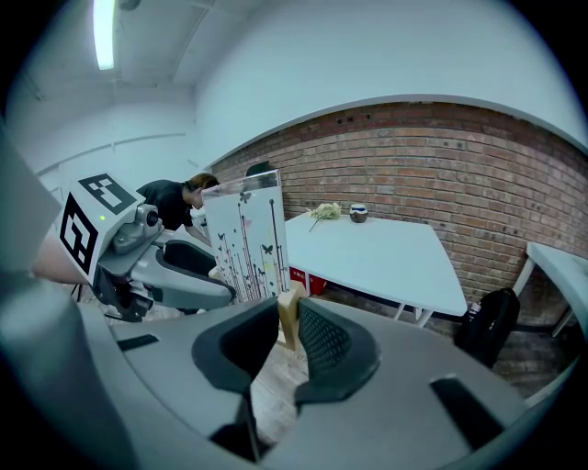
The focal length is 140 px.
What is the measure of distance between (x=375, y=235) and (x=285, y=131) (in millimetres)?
1090

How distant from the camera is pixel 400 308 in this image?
0.685 meters

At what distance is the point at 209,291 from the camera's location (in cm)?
9.6

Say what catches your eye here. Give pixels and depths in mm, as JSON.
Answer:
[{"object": "panel", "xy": [245, 243], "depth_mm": 106}]

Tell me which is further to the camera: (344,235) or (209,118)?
(209,118)

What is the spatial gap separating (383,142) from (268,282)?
38.20 inches

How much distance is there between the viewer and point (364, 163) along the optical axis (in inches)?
30.66

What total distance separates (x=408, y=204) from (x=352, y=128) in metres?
0.592

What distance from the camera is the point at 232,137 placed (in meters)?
1.297

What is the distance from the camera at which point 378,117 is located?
611 mm

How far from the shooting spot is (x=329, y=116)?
30.83 inches

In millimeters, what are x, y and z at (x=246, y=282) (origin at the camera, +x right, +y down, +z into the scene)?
(-40, 43, 114)

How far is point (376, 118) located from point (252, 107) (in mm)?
1056

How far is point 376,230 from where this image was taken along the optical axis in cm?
59.5

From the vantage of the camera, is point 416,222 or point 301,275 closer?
point 416,222

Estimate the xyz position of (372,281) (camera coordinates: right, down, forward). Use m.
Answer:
(0.204, 0.125, 0.317)

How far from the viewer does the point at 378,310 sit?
3.036 ft

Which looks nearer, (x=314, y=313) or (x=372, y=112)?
(x=314, y=313)
